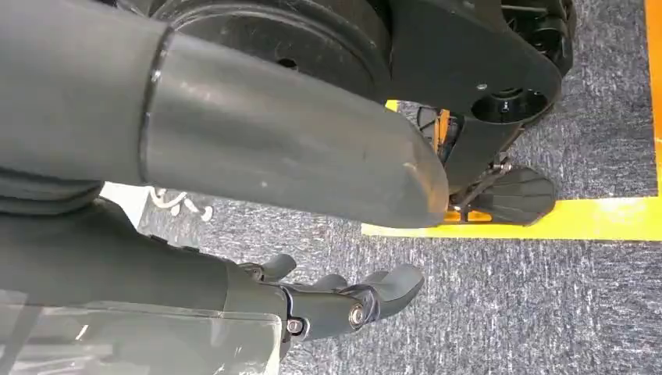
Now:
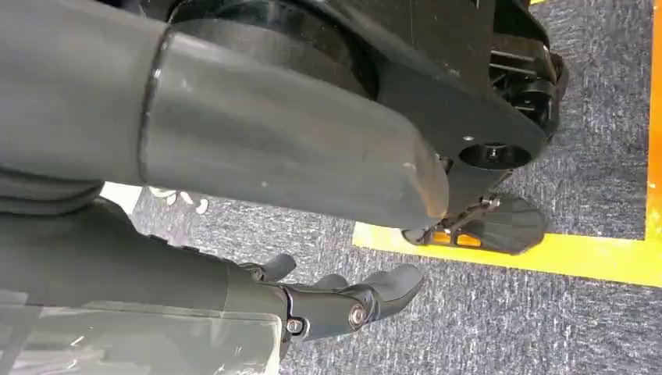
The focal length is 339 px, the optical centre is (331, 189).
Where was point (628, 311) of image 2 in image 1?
[648, 268]
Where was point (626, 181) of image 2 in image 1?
[633, 140]
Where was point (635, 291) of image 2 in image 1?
[654, 247]
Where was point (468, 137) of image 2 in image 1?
[481, 86]
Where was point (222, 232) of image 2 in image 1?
[229, 237]
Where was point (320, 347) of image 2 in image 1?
[339, 340]
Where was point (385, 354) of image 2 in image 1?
[405, 339]
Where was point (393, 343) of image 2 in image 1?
[412, 327]
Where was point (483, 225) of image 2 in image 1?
[492, 199]
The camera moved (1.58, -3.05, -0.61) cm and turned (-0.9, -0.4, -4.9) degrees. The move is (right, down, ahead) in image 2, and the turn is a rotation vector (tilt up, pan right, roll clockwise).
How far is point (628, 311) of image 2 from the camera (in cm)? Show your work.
In image 1: (648, 268)
Lens distortion: small
With the camera's turn undone = (648, 268) rotated by (0.9, 0.4, 4.9) degrees = (643, 290)
Parallax in y = 290 - 311 = -21 px
Pixels from centre = 290 - 189 = 101 px
Depth = (focal length × move down - pixels from centre × move ahead) / parallax = (339 × (-3.05) - 101 × (-0.61)) / (-21) = (-1033.95 - (-61.61)) / (-21) = -972.34 / (-21) = 46.3 cm
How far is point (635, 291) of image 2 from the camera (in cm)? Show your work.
In image 1: (654, 247)
Lens distortion: small
With the camera's turn undone = (654, 247) rotated by (0.9, 0.4, 4.9) degrees = (652, 269)
Parallax in y = 269 - 291 = -22 px
Pixels from centre = 269 - 189 = 80 px
Depth = (focal length × move down - pixels from centre × move ahead) / parallax = (339 × (-3.05) - 80 × (-0.61)) / (-22) = (-1033.95 - (-48.8)) / (-22) = -985.15 / (-22) = 44.8 cm
